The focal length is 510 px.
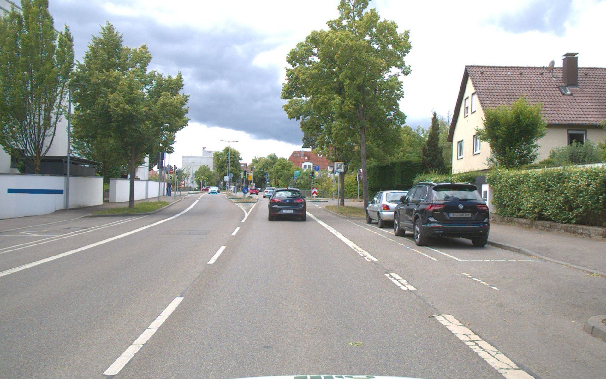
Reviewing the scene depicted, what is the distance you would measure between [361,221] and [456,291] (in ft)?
51.2

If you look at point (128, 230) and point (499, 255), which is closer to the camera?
point (499, 255)

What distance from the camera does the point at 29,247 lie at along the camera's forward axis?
42.6ft

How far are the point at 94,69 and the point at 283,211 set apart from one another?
44.1 feet

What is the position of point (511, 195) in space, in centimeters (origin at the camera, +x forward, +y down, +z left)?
(1779, 31, -709)

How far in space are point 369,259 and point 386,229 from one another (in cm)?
784

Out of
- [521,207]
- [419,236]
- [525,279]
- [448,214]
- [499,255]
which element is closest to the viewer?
[525,279]

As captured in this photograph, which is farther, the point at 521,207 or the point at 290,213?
the point at 290,213

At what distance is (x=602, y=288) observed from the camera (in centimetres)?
798

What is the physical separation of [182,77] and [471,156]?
20.3m

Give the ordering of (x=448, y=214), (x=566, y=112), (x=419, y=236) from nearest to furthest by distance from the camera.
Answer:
1. (x=448, y=214)
2. (x=419, y=236)
3. (x=566, y=112)

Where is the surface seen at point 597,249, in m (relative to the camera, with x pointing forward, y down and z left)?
(11.64, 1.37, -6.60)

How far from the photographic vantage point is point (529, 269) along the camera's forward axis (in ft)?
31.8

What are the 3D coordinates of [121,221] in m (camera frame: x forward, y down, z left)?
(22.45, 1.48, 8.21)

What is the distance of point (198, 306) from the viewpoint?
658cm

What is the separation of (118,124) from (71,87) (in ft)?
8.86

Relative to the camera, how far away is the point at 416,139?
6051cm

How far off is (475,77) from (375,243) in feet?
81.2

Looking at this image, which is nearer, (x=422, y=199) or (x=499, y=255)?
(x=499, y=255)

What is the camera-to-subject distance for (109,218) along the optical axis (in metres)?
24.7

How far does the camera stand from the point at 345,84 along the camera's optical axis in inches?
908

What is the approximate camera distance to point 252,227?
19087 millimetres

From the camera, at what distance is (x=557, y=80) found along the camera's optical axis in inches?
1375
